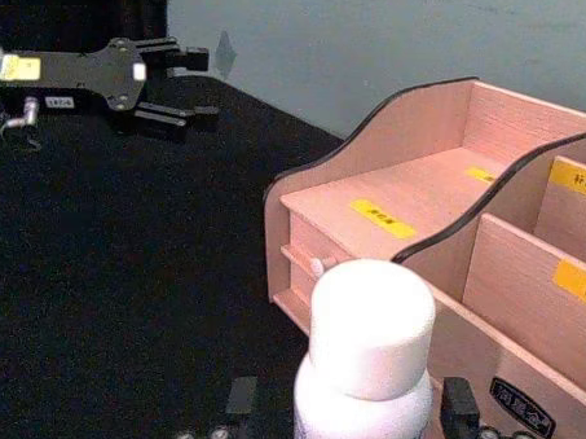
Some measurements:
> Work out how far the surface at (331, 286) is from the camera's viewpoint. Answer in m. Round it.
0.14 meters from the camera.
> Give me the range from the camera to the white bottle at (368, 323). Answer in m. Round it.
Roughly 0.13 meters.
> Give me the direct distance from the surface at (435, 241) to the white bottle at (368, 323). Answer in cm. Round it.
roughly 14 centimeters
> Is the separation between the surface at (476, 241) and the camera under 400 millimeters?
yes
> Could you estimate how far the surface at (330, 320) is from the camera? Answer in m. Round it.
I'd say 0.13 meters.
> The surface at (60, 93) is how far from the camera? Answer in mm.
Its depth is about 369 millimeters.
